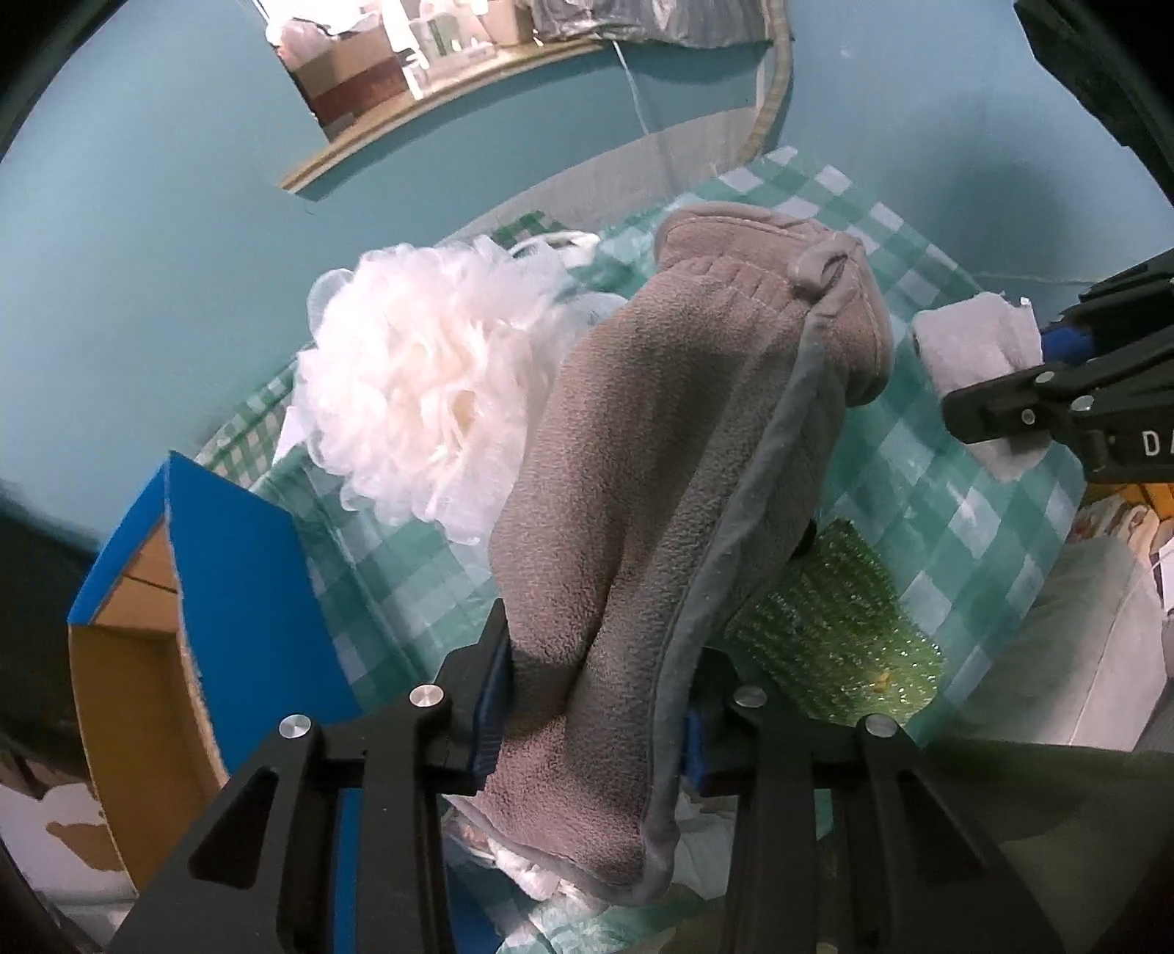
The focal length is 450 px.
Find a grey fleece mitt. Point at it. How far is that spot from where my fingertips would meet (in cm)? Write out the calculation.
Where the fingertips would meet: at (583, 610), depth ≈ 13.1 cm
Grey fleece mitt: at (661, 478), depth ≈ 10.5 cm
Ahead = object depth - fingertip depth = 10.5 - 13.1 = -2.6 cm
Right of the fingertips ≈ 1.9 cm
Down from the fingertips ≈ -3.8 cm
Distance = √(ahead² + right² + down²) = √((-2.6)² + 1.9² + (-3.8)²) = 5.0 cm
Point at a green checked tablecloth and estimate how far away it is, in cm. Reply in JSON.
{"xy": [954, 470], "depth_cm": 19.5}
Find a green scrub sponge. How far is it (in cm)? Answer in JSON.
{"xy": [830, 624], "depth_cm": 17.7}
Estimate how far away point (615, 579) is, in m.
0.10
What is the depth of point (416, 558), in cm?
24.0
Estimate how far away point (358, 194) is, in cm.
58.6
